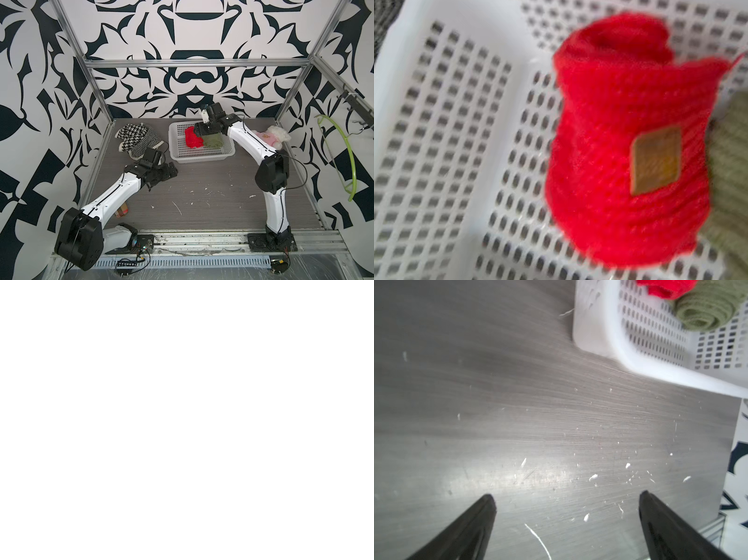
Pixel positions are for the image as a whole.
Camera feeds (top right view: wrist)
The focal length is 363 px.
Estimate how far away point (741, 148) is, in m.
0.210
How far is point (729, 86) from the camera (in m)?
0.243
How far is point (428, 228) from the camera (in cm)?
24.6
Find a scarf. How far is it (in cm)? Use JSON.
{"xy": [625, 141], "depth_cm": 18.7}
